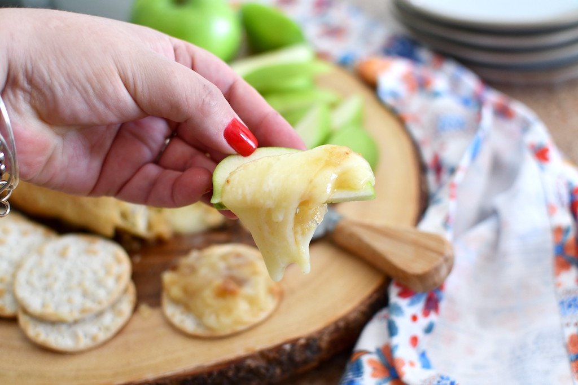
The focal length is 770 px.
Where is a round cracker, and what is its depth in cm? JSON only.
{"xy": [227, 272], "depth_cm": 40.0}
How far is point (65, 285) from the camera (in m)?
0.396
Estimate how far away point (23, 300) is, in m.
0.385
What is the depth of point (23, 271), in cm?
39.9
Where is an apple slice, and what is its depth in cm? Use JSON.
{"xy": [289, 195], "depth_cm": 31.3}
